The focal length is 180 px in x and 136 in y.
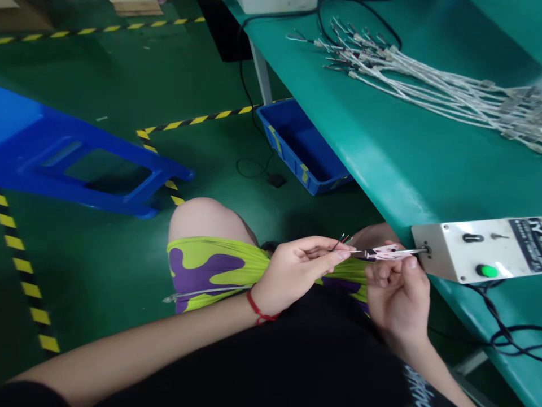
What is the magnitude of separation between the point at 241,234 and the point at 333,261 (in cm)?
33.2

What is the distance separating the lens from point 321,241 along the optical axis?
228mm

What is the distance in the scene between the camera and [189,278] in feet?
1.399

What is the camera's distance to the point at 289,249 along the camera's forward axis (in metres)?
0.232

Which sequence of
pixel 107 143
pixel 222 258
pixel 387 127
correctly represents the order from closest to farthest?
pixel 387 127 → pixel 222 258 → pixel 107 143

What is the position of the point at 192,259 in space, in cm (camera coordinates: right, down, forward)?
(-15.6, 15.6, 43.2)

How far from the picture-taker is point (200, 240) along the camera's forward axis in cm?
44.7

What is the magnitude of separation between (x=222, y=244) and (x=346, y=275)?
12.19 inches

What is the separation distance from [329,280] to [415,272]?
0.264 meters

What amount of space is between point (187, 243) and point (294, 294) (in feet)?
1.032

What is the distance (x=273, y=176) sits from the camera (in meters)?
1.049

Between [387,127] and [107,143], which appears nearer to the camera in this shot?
[387,127]

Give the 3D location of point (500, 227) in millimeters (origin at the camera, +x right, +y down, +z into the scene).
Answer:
(289, 41, 159)

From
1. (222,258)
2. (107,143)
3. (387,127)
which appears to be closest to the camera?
(387,127)

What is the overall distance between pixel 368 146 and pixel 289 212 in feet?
2.585

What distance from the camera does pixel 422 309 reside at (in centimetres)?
16.6

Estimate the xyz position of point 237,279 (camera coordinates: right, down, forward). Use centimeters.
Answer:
(-6.5, 21.3, 40.6)

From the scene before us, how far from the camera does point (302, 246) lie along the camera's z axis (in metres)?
0.232

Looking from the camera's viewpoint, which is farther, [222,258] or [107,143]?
[107,143]

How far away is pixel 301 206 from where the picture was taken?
101.4cm

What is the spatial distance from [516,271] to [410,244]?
0.383 feet

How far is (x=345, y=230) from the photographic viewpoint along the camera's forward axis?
0.943 meters
